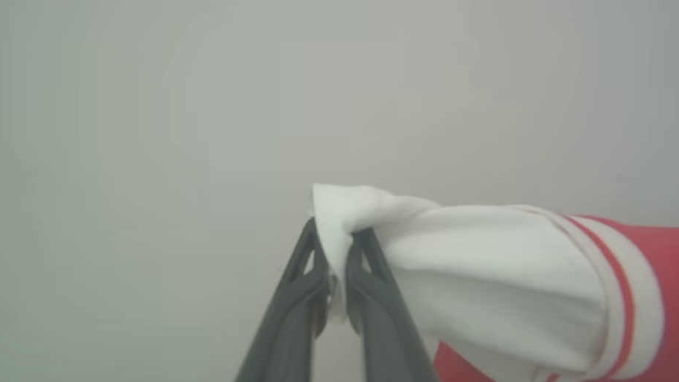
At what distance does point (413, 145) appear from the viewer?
0.387 m

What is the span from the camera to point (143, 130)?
402mm

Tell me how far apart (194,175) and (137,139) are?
7.2 centimetres

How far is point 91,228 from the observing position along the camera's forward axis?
439mm

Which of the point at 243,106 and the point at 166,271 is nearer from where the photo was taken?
the point at 243,106

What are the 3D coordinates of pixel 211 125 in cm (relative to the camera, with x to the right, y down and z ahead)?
(-13.9, -7.0, 39.5)

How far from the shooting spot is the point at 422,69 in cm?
36.3

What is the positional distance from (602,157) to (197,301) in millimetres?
509

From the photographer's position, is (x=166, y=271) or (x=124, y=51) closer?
(x=124, y=51)

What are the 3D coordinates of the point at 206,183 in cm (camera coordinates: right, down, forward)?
(-15.2, -0.8, 41.7)

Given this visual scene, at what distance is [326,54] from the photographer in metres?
0.364

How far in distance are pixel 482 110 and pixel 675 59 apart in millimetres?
199

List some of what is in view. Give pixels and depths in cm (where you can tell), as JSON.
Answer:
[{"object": "white sleeve", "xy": [483, 279]}, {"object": "pale wall", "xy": [99, 130], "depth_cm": 40.5}]

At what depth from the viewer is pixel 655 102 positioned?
1.178ft

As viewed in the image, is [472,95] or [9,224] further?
[9,224]

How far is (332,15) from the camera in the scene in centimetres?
35.2

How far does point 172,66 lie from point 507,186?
0.379 meters

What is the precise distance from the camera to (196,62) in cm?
37.5
